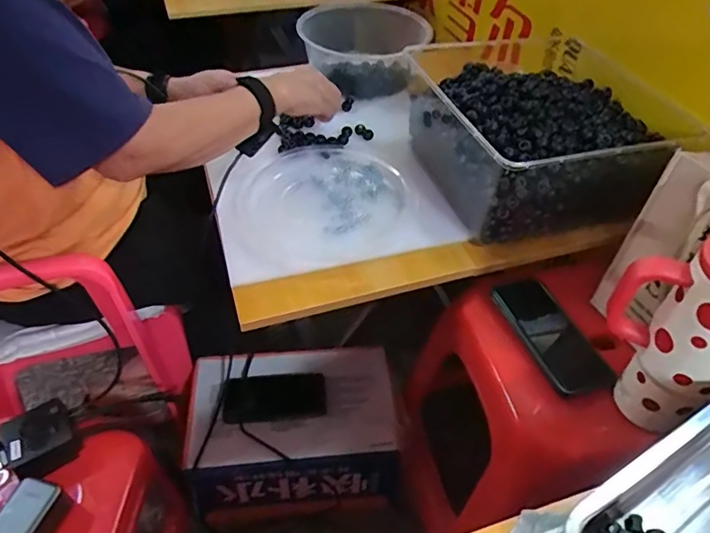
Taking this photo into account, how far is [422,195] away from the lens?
0.705 m

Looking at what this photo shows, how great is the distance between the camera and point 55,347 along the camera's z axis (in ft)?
2.414

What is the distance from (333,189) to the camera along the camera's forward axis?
0.729 m

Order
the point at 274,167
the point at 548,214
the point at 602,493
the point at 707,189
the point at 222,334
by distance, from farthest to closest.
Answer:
the point at 222,334, the point at 274,167, the point at 548,214, the point at 707,189, the point at 602,493

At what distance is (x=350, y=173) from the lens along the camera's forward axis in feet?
2.488

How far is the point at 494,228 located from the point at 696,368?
264 millimetres

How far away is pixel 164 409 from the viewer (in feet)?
3.155

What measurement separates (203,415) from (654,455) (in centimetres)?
63.0

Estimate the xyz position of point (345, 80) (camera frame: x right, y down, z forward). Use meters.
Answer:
(-0.016, -0.307, 0.862)

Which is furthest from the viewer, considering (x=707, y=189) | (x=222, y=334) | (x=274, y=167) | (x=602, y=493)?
(x=222, y=334)

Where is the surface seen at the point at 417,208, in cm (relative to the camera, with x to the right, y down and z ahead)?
(8.4, -7.7, 69.8)

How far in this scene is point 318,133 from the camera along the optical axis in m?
0.815

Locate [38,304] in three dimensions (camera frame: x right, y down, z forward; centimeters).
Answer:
(-41.6, 5.0, 68.5)

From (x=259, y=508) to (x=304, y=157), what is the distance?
0.580 m

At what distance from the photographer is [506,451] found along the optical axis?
1.985 feet

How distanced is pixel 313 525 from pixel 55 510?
1.324 ft

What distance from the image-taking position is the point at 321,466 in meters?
0.786

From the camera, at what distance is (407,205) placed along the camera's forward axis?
707 millimetres

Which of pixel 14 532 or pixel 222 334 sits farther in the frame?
pixel 222 334

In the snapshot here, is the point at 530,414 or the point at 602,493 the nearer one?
the point at 602,493

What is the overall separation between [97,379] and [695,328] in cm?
106.1

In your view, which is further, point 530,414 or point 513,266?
point 513,266

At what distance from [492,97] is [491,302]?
26.9cm
